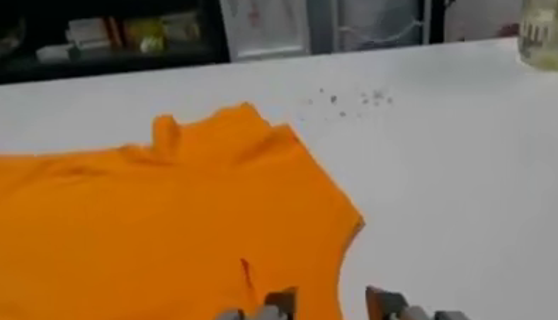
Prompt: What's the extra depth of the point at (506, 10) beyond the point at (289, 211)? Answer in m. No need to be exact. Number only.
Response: 1.55

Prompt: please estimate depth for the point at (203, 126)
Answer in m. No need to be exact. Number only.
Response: 0.56

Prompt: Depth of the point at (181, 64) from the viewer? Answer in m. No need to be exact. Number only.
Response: 2.01

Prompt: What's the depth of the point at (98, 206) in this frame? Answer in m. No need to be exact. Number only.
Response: 0.46

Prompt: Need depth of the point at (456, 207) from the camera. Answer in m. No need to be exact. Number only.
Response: 0.40

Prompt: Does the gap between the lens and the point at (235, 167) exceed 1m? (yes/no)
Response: no

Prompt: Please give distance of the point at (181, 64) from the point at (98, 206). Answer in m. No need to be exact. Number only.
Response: 1.62

